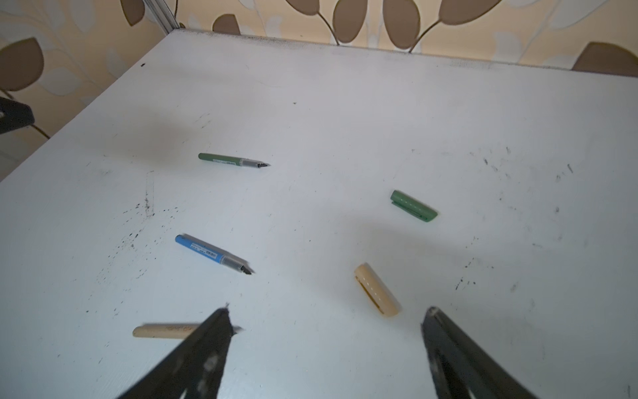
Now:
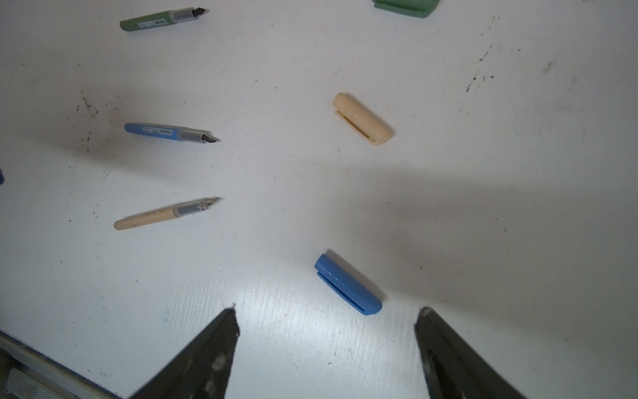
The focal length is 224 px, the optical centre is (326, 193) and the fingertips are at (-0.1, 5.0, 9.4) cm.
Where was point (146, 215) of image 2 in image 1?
[168, 329]
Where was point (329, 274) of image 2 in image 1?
out of view
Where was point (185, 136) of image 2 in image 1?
[226, 262]
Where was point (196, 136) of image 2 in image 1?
[236, 265]
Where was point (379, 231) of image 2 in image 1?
out of view
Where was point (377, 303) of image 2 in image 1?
out of view
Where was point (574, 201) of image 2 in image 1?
out of view
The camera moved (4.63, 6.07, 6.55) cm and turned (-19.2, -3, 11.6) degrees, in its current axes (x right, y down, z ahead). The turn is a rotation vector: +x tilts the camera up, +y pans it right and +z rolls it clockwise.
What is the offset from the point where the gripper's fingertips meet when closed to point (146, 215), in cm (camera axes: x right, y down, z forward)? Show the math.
Same point in image 1: (168, 329)
Lens distortion: small
With the camera's turn undone = (168, 329) rotated by (19.2, 3, -11.6) degrees = (224, 261)
Disparity in x = 224 - 146 = 78 px
Pixels from centre = 224 - 326 = -102 px
Depth = (focal length × move right - pixels from centre × move ahead) / disparity = (224 × 4.63 - (-102) × 6.55) / 78 = (1037.12 - (-668.1)) / 78 = 1705.22 / 78 = 21.9 cm
Right of the camera ≈ -17.8 cm
Down from the camera ≈ 2.0 cm
From the fingertips = (right, down, depth) - fingertips = (-17.8, 2.0, 21.9) - (-0.1, 5.0, 9.4) = (-17.7, -3.0, 12.5) cm
Would closing now pinch that exact spot? no
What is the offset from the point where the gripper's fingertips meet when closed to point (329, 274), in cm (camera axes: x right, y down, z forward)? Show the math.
Same point in image 1: out of view, so can't triangulate
Depth by eye ≈ 17.6 cm
Right of the camera ≈ 0.2 cm
Down from the camera ≈ 6.0 cm
From the fingertips = (right, down, depth) - fingertips = (0.2, 6.0, 17.6) - (-0.1, 5.0, 9.4) = (0.3, 1.0, 8.2) cm
Would closing now pinch that exact spot? no
